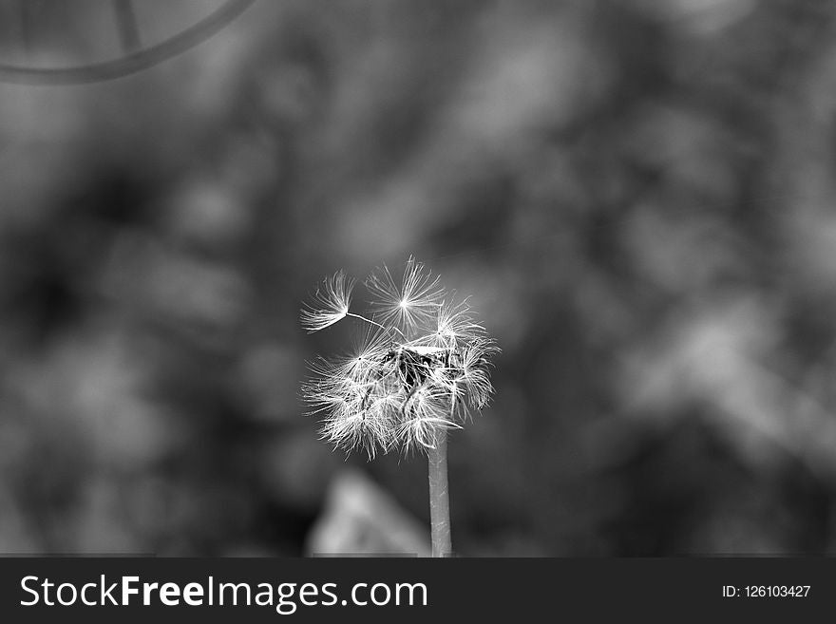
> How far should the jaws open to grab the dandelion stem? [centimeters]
The dandelion stem has a width of 0.4 centimetres.
